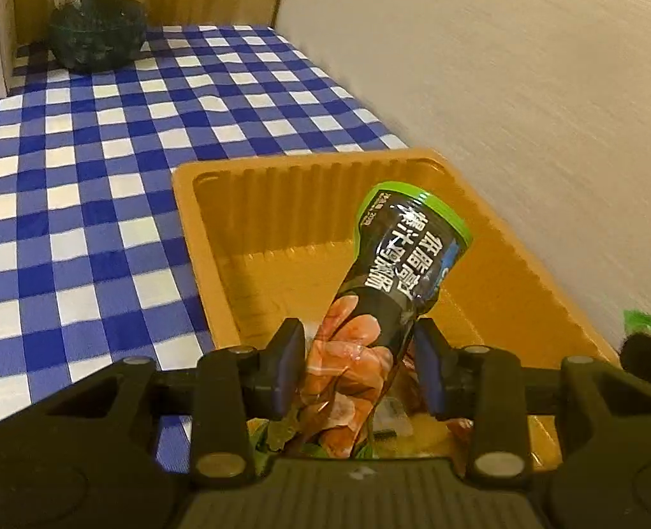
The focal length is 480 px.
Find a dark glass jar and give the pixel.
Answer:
[99,1]

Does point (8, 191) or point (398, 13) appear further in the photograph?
point (398, 13)

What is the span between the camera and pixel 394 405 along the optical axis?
23.5cm

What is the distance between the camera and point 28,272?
0.279 m

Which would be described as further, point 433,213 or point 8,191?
point 8,191

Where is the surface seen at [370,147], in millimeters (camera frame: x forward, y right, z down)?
(470, 45, -119)

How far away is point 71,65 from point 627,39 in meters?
0.545

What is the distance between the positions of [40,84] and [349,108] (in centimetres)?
35.8

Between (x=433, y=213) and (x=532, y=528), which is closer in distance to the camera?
(x=532, y=528)

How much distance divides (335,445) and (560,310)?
200mm

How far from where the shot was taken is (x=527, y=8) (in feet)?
1.068

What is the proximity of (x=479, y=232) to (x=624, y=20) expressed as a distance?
7.69 inches

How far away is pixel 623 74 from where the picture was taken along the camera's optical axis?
27.7 centimetres

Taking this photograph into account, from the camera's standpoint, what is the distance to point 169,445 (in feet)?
0.747

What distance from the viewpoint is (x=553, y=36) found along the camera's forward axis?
1.034 ft

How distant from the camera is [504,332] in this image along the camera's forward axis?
0.308 meters

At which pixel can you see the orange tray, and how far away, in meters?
(271,193), 0.317 meters

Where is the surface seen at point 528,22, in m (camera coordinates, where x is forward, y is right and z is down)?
(0.330, 0.167, -0.198)

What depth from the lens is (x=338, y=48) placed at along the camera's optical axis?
0.553 meters
